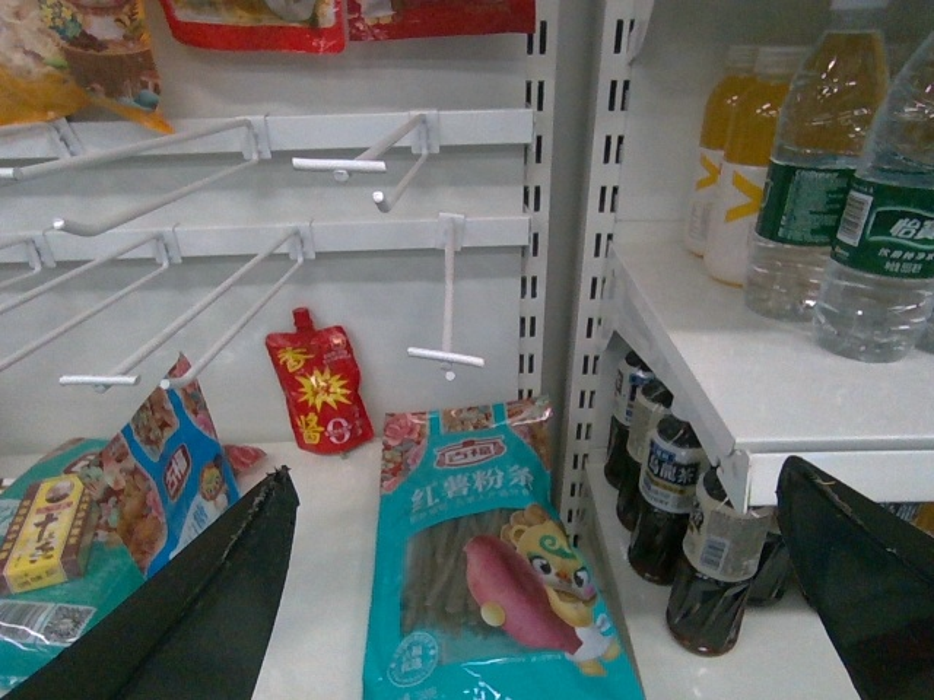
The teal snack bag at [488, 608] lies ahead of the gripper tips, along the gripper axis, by 0.218 m.
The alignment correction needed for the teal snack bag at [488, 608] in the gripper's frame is 0.001 m to the left and 0.322 m down.
